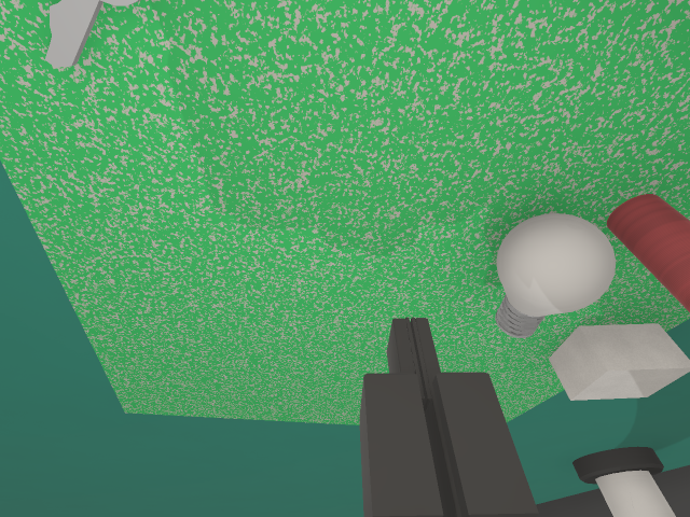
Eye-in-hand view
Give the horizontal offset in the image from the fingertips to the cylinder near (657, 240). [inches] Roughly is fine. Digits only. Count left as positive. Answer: -3
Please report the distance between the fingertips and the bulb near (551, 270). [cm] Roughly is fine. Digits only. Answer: 5
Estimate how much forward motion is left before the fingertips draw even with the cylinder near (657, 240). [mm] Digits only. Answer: 18
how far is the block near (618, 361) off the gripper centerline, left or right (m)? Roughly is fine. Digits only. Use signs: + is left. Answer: -0.12
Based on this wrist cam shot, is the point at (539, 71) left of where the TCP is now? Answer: No
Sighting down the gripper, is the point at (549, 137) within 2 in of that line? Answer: No
